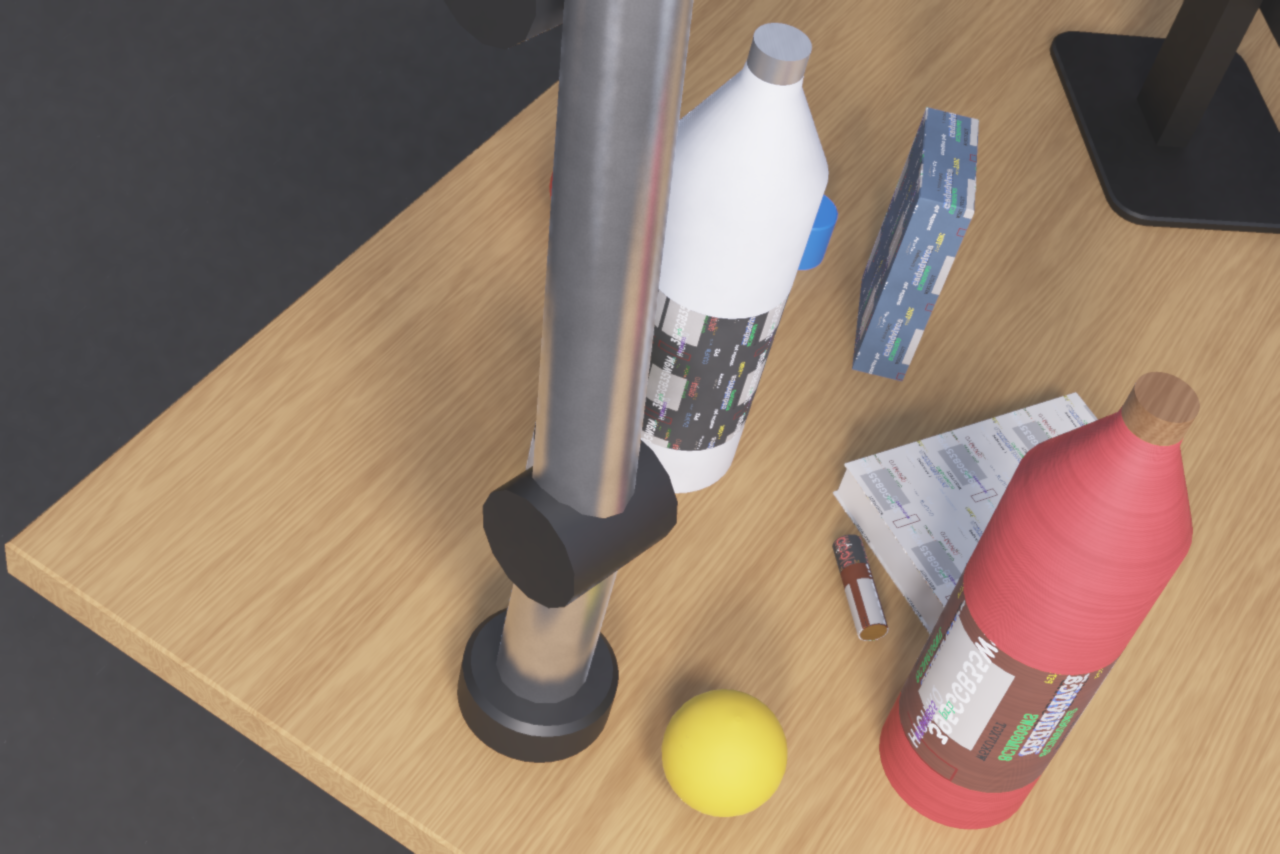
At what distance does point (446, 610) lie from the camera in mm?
1077

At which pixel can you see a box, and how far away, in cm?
(916,243), 117.0 cm

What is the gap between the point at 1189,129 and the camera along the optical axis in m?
1.45

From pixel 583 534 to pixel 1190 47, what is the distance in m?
0.76

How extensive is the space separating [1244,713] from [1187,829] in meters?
0.10

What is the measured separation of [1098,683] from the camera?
37.57 inches

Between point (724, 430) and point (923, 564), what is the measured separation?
141 mm

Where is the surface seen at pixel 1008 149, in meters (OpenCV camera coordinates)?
(0.278, -0.210, 1.442)

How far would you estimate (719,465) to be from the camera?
116.1 cm

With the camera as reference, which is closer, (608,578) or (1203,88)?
(608,578)

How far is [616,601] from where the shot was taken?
3.617 feet

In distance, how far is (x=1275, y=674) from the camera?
1.16m

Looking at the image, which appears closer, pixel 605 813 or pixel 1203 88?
pixel 605 813

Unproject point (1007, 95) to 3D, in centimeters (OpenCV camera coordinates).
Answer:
(28.6, -25.8, 148.6)

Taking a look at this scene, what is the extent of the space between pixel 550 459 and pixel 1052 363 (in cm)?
53.5

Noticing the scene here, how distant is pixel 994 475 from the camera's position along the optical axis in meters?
1.18

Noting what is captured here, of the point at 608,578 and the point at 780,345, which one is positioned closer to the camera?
the point at 608,578

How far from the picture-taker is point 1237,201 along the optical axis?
4.707 ft
